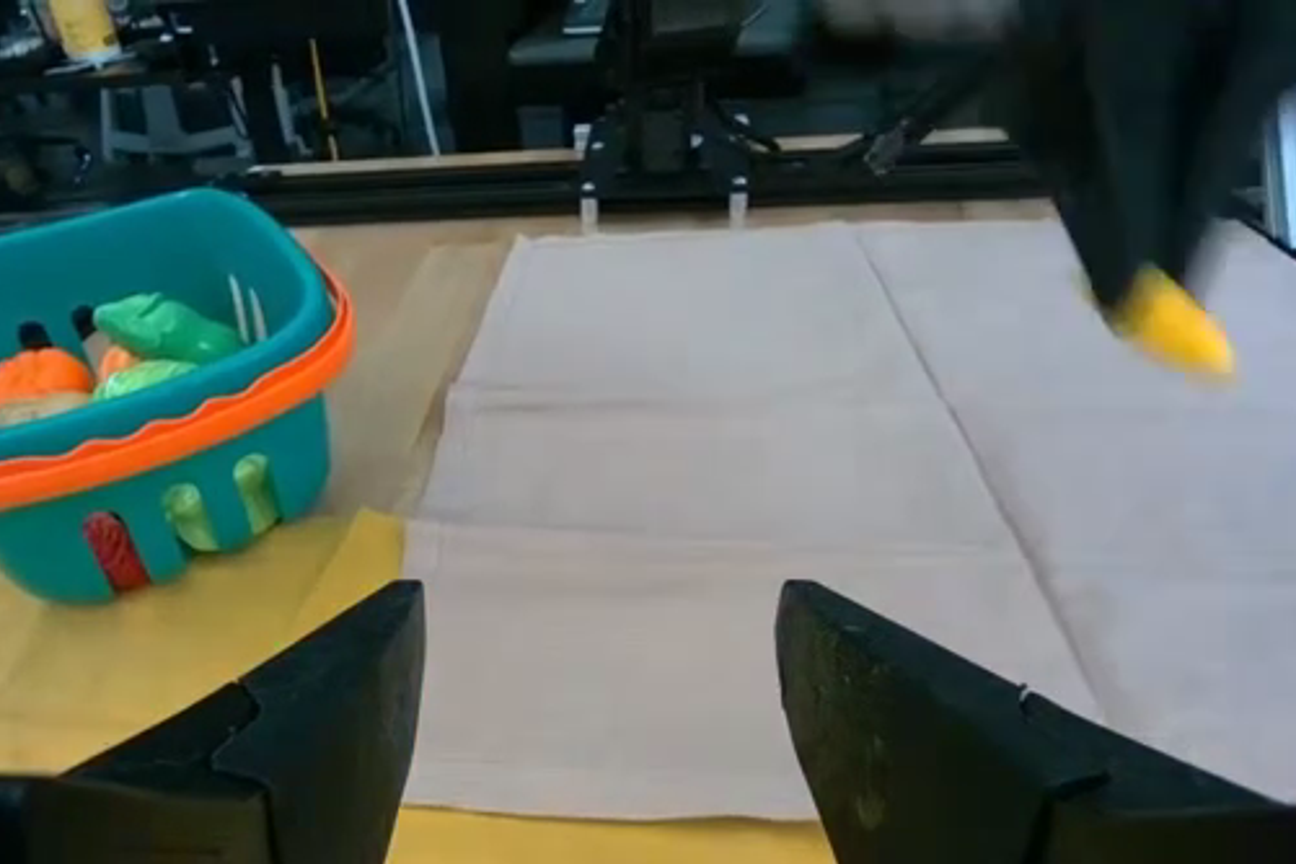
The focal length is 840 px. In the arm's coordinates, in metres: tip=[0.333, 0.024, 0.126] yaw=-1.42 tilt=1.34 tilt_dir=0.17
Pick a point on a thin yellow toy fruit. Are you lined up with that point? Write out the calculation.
Thin yellow toy fruit: pixel (1162, 322)
Spot straight below the gripper: below the image
Gap right in the image ≈ 0.142 m
Gap up in the image ≈ 0.107 m
Image right, in the arm's axes = (cos(yaw), sin(yaw)) = (cos(-1.42), sin(-1.42)) = (0.150, -0.989)
Image up, in the arm's axes = (-sin(yaw), cos(yaw)) = (0.989, 0.150)
Move = gap right × image right + gap up × image up = 0.142 × (0.150, -0.989) + 0.107 × (0.989, 0.150) = (0.127, -0.124) m
Goal = tip + move = (0.333, 0.024) + (0.127, -0.124) = (0.460, -0.100) m
Length of the move = √(0.127² + (-0.124)²) = 0.177 m
Lined up (within 0.02 m)? 0.177 ≥ 0.02, so no
